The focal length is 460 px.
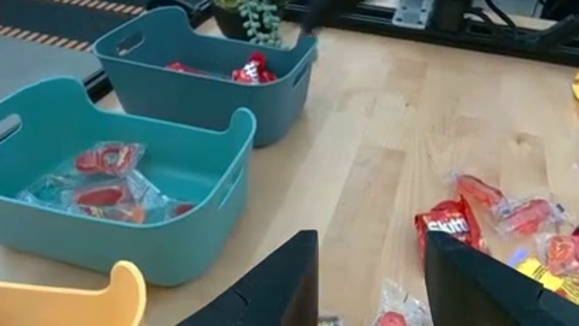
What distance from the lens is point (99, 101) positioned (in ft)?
1.77

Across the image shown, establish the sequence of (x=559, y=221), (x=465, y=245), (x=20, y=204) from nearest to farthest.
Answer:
(x=465, y=245), (x=20, y=204), (x=559, y=221)

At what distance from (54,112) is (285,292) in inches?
15.96

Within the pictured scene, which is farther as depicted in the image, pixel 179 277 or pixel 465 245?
pixel 179 277

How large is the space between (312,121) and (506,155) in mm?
209

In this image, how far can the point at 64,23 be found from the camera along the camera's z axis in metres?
2.90

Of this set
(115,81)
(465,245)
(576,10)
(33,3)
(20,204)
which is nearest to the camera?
(465,245)

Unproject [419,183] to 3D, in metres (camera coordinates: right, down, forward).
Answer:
(0.123, 0.019, 0.422)

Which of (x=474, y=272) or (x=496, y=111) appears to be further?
(x=496, y=111)

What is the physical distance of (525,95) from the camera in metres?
0.55

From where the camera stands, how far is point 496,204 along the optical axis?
1.300ft

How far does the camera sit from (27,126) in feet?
1.32

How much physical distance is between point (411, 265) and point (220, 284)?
0.14 m

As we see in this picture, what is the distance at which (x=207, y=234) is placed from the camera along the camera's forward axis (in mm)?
315

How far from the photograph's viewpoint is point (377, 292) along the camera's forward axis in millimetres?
327

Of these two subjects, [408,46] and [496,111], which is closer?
[496,111]

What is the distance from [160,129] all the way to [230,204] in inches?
4.60

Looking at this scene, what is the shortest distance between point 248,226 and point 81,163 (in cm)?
15.9

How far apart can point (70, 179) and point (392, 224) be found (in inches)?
10.93

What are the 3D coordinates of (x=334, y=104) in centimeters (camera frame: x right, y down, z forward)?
(5.4, -6.8, 53.5)

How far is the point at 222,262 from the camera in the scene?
353mm

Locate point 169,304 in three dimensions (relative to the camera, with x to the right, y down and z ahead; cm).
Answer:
(-8.2, 9.8, 32.6)

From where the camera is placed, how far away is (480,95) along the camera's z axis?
0.55 m
